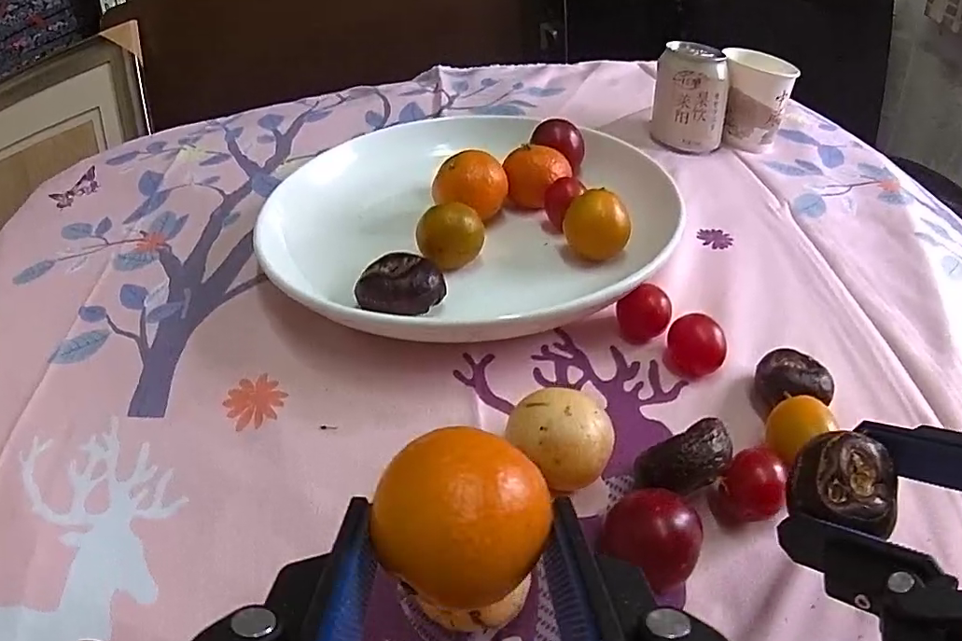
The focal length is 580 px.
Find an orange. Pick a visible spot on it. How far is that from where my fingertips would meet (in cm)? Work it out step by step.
Where the fingertips would meet: at (457, 523), depth ≈ 13.1 cm
Orange: at (458, 523), depth ≈ 9.8 cm
Forward = object depth - fingertip depth = 9.8 - 13.1 = -3.3 cm
Right of the fingertips ≈ 0.0 cm
Down from the fingertips ≈ -0.9 cm
Straight-line distance = √(forward² + right² + down²) = √((-3.3)² + 0.0² + (-0.9)²) = 3.4 cm
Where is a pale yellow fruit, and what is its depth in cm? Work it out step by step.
Pixel: (557, 426)
Opposite edges: (528, 394), (600, 474)
Apparent size = √((600 - 528)² + (474 - 394)²) = 108 px
Real size ≈ 4.1 cm
Depth = focal length · real size / apparent size = 580 · 4.1 / 108 = 22.0 cm
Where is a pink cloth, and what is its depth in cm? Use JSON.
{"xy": [127, 430], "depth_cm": 25.5}
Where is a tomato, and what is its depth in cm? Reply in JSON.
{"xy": [645, 313], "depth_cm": 27.2}
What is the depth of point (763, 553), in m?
0.20
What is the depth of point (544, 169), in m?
0.34
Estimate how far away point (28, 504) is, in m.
0.22
